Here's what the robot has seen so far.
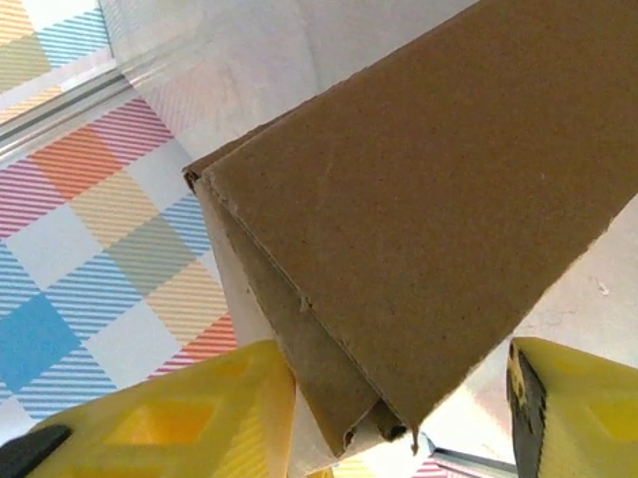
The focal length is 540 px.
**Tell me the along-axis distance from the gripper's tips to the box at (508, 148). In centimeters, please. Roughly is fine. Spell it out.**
two centimetres

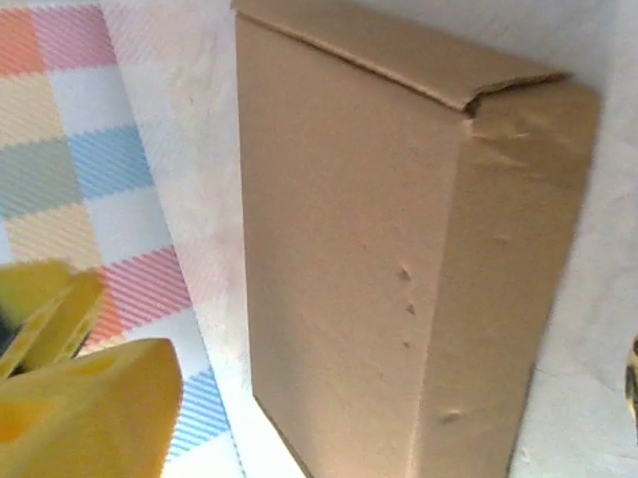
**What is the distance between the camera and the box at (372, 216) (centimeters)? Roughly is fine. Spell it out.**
twenty-one centimetres

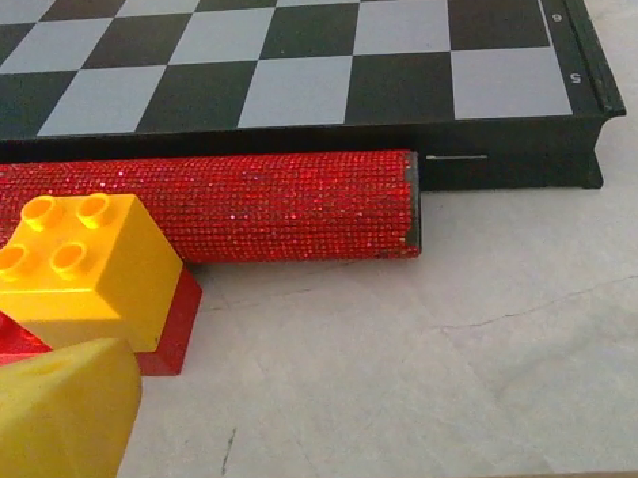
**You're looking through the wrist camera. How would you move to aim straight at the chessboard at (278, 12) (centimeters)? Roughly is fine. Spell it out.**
five centimetres to the left, three centimetres up

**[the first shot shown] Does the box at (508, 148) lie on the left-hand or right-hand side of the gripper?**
right

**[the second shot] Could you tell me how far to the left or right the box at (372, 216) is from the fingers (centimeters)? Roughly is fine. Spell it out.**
one centimetre to the left

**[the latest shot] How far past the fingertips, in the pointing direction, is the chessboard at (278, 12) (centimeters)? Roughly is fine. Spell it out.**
eighteen centimetres

